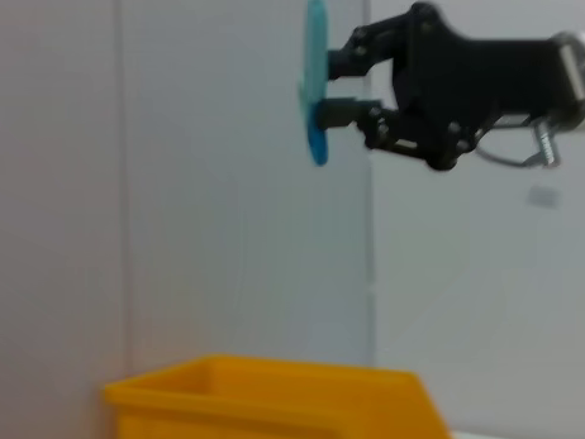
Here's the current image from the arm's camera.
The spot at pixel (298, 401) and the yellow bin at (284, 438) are 13.8 cm apart.
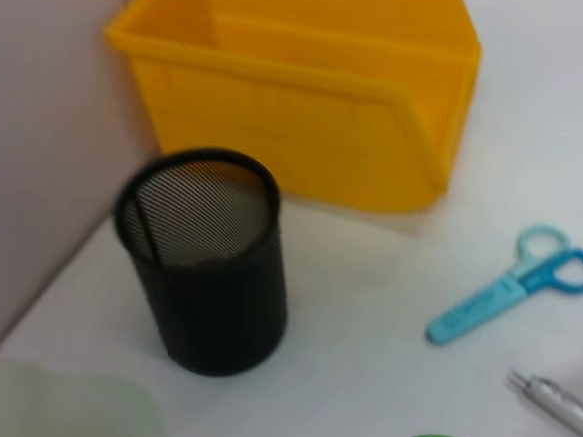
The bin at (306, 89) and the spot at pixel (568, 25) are 34.7 cm apart.
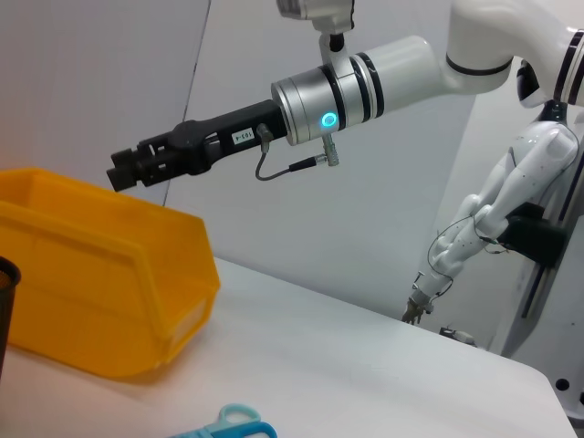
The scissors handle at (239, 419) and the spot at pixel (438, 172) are 47.0 cm apart.
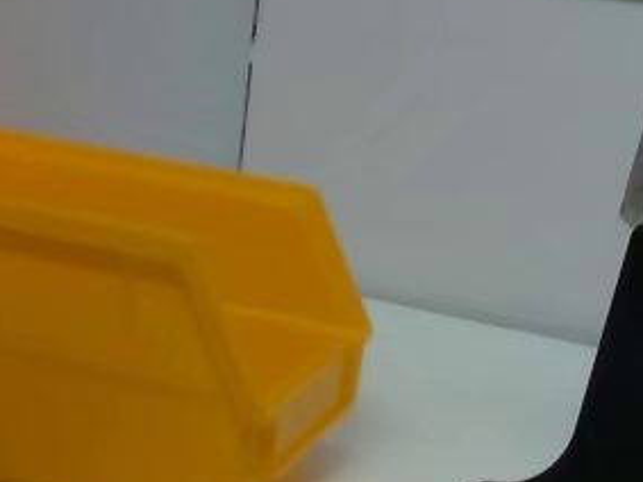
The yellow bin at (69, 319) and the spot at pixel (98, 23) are 29.6 cm apart.
